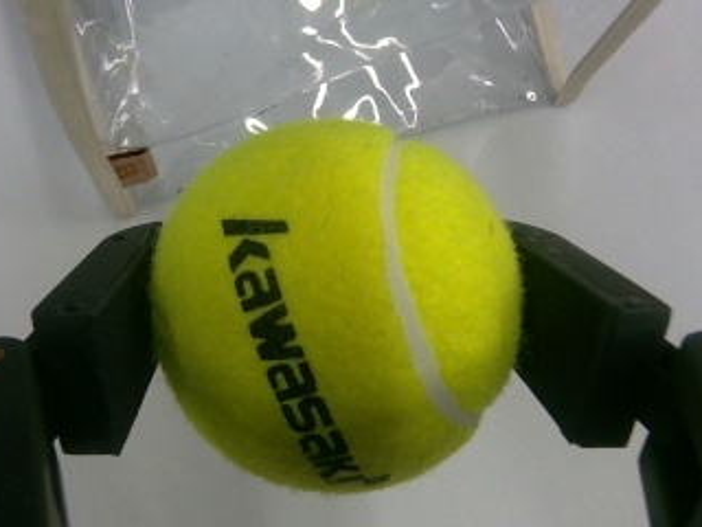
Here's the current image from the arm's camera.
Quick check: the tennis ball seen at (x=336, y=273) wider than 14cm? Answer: No.
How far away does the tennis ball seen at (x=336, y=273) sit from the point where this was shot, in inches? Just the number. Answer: 2.7
